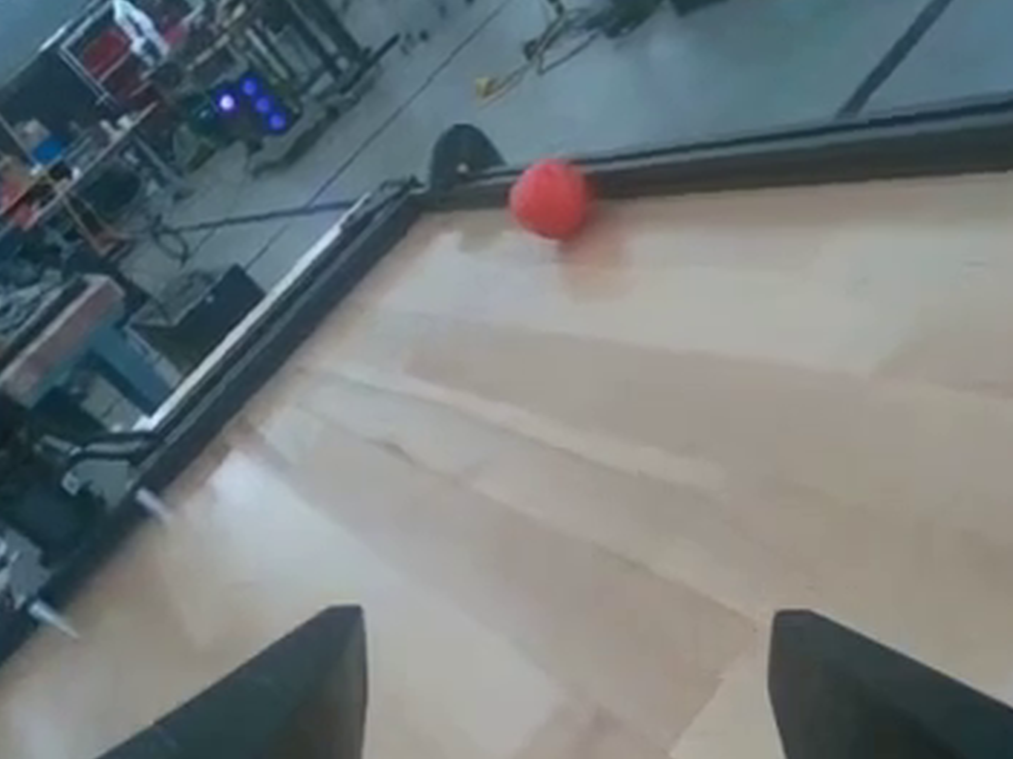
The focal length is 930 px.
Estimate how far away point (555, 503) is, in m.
0.371
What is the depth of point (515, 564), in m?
0.362
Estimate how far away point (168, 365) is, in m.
2.429
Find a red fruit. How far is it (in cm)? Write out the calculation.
Location: (555, 194)
Opposite edges: (523, 171), (580, 228)
Apparent size = √((580 - 523)² + (228 - 171)²) = 81 px
Physical size ≈ 4.5 cm
Distance from the camera = focal length × physical size / apparent size = 930 × 4.5 / 81 = 51.7 cm
